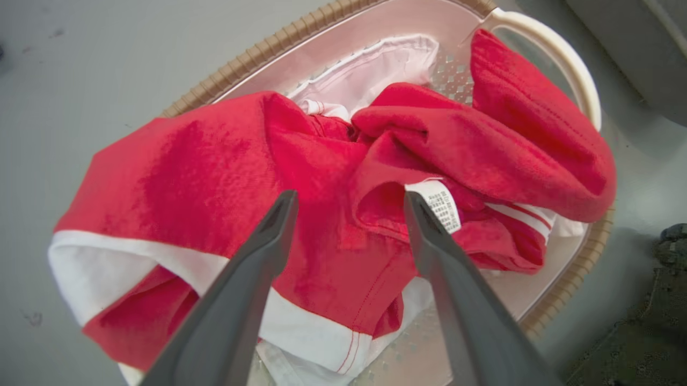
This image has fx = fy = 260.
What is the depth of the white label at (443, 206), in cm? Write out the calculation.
Real span ~ 3.2 cm
Edges: (419, 182), (460, 223)
Span in pixels = sqrt((460 - 419)**2 + (223 - 182)**2) = 58 px
Distance from the camera = focal length * real span / span in pixels = 260 * 3.2 / 58 = 14.3 cm
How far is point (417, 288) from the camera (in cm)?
23.2
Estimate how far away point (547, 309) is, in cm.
15.7
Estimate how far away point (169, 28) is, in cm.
30.0
